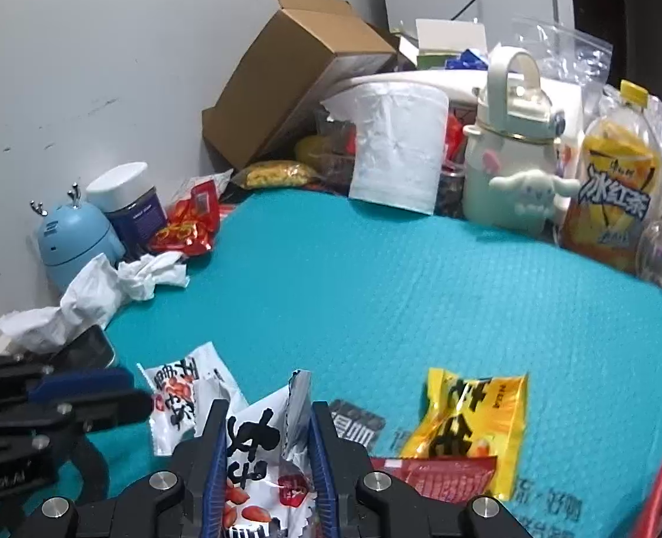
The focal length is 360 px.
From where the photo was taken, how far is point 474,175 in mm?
327

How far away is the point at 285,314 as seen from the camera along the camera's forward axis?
283 mm

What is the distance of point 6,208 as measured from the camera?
0.835 feet

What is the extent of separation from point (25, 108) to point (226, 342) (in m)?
0.33

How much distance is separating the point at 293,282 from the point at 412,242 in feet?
0.37

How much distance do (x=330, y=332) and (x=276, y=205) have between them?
198 mm

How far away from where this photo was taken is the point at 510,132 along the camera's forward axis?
0.919 ft

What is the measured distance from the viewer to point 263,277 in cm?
32.1

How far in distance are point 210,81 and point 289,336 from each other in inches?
16.53

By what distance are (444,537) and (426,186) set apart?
32.1 cm

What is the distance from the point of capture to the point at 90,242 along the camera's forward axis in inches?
11.38

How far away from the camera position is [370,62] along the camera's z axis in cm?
45.4

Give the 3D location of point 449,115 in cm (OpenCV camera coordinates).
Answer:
(13.6, -17.2, 36.6)

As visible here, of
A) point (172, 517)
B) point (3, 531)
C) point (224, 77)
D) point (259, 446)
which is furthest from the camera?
point (224, 77)

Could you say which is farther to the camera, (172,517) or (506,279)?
(506,279)

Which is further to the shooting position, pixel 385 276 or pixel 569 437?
pixel 385 276

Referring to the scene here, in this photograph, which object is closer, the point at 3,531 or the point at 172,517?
the point at 172,517

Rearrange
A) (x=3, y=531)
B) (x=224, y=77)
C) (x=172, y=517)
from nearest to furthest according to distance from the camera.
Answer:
(x=172, y=517)
(x=3, y=531)
(x=224, y=77)

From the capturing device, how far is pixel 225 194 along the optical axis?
0.46m

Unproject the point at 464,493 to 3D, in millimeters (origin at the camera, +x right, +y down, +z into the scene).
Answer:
(65, 97, 133)

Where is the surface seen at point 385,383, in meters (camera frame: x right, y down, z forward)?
(0.038, 0.074, 0.230)

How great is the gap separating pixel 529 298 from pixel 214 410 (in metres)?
0.26

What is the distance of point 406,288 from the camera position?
0.953ft
